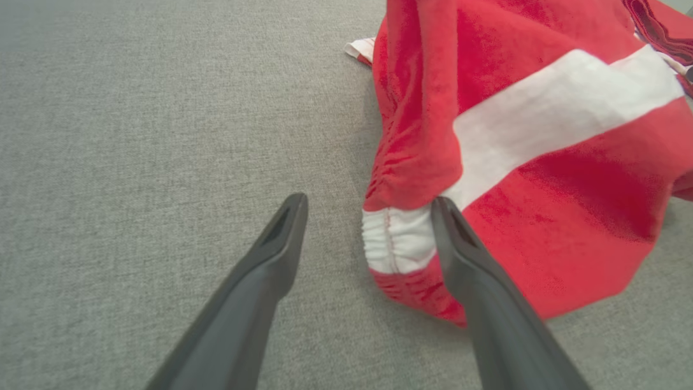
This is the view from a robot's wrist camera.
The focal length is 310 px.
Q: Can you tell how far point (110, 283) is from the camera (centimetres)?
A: Looks like 12.3 centimetres.
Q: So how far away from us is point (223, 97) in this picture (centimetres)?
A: The camera is 18.9 centimetres from point (223, 97).
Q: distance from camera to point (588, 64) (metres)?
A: Its depth is about 0.109 metres.
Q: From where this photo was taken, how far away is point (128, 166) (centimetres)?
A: 15.3 centimetres, roughly.
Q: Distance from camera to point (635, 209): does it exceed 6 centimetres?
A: Yes.
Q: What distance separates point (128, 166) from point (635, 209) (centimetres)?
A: It comes to 23.0 centimetres.
